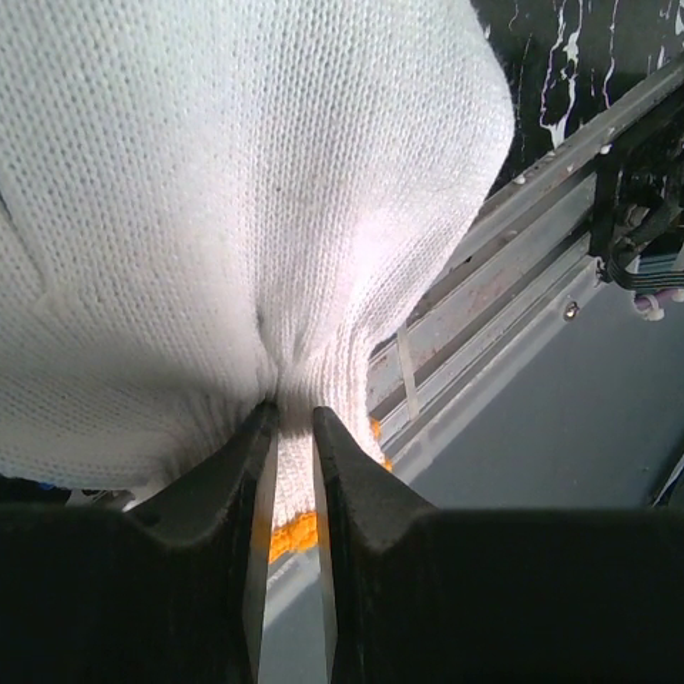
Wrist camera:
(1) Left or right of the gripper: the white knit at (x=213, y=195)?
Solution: Left.
